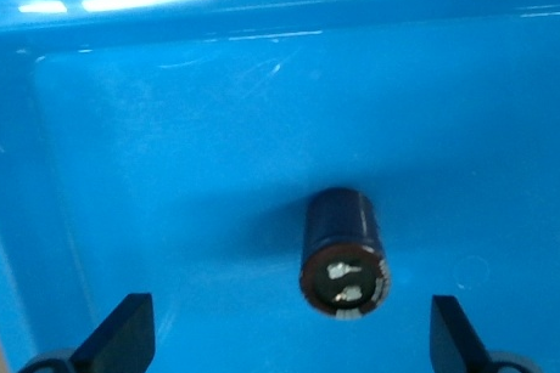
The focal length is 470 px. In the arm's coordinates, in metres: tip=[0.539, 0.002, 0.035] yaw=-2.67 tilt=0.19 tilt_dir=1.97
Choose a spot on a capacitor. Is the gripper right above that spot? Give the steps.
Capacitor: at (346, 277)
Going straight down, the gripper lands at: (299, 259)
Gap right in the image ~ 0.019 m
Gap up in the image ~ 0.020 m, after correcting for the viewing angle (in raw pixels, the point is below the landing spot)
Image right, in the arm's axes = (cos(yaw), sin(yaw)) = (cos(-2.67), sin(-2.67)) = (-0.891, -0.454)
Image up, in the arm's axes = (-sin(yaw), cos(yaw)) = (0.454, -0.891)
Move = gap right * image right + gap up * image up = 0.019 * (-0.891, -0.454) + 0.020 * (0.454, -0.891) = (-0.008, -0.026) m
Target = tip + move = (0.539, 0.002) + (-0.008, -0.026) = (0.531, -0.024) m
Distance to move = sqrt((-0.008)**2 + (-0.026)**2) = 0.027 m
Lined up (within 0.02 m)? 0.027 >= 0.02, so no
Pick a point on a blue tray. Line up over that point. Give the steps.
Blue tray: at (138, 133)
Going straight down, the gripper lands at: (299, 259)
Gap right in the image ~ -0.062 m
Gap up in the image ~ 0.059 m
Image right, in the arm's axes = (cos(yaw), sin(yaw)) = (cos(-2.67), sin(-2.67)) = (-0.891, -0.454)
Image up, in the arm's axes = (-sin(yaw), cos(yaw)) = (0.454, -0.891)
Move = gap right * image right + gap up * image up = -0.062 * (-0.891, -0.454) + 0.059 * (0.454, -0.891) = (0.082, -0.024) m
Target = tip + move = (0.539, 0.002) + (0.082, -0.024) = (0.621, -0.022) m
Distance to move = sqrt(0.082**2 + (-0.024)**2) = 0.085 m
Lined up before moving (within 0.02 m)? 0.085 >= 0.02, so no
